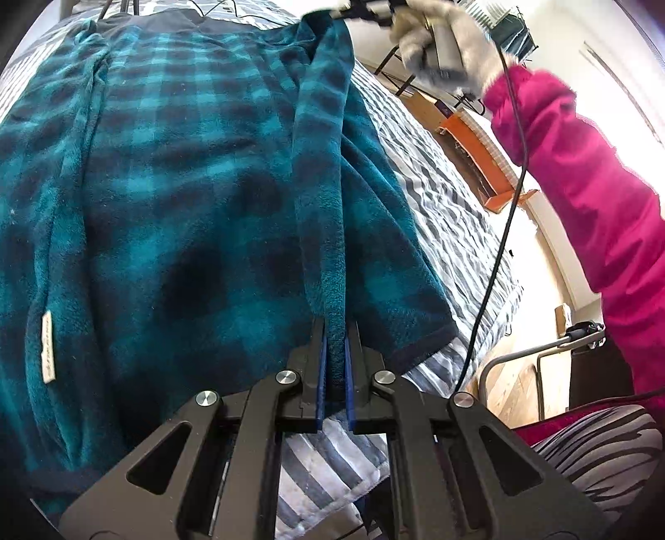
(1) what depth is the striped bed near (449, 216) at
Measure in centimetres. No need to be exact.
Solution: 31 centimetres
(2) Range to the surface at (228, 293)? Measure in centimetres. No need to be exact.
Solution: 13 centimetres
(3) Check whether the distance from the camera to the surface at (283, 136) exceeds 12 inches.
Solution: no
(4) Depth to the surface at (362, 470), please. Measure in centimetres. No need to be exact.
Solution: 12 centimetres
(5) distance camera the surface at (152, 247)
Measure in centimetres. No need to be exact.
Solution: 11 centimetres
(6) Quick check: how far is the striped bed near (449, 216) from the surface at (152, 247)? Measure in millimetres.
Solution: 319 millimetres
